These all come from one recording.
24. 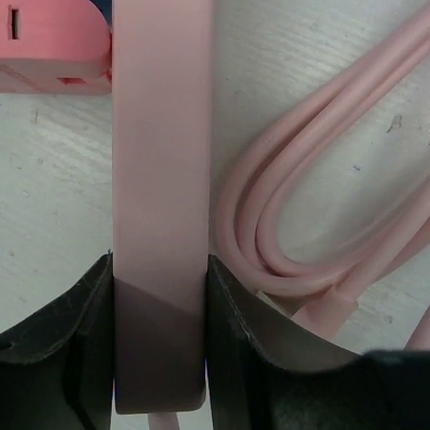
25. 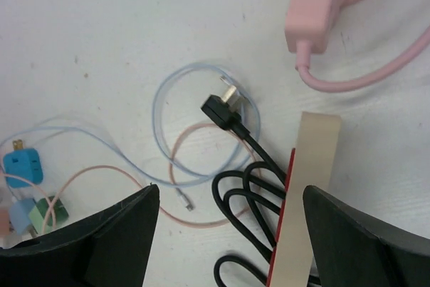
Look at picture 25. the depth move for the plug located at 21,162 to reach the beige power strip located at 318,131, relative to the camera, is closer
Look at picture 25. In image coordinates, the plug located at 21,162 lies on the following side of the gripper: left.
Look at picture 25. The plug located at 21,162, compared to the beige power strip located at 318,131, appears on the left side in the image.
